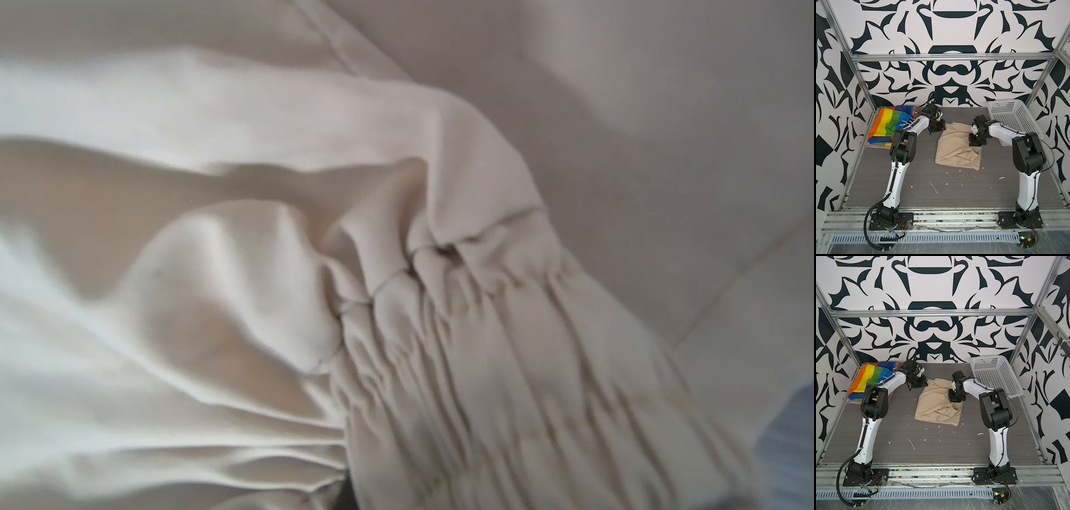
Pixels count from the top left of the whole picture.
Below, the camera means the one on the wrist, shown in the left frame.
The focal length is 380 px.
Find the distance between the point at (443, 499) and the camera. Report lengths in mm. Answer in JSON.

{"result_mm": 71}

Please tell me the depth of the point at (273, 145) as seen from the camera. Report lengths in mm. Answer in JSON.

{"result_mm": 71}

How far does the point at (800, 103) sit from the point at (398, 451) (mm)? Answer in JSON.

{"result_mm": 93}

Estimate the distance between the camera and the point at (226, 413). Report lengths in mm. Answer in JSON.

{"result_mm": 96}

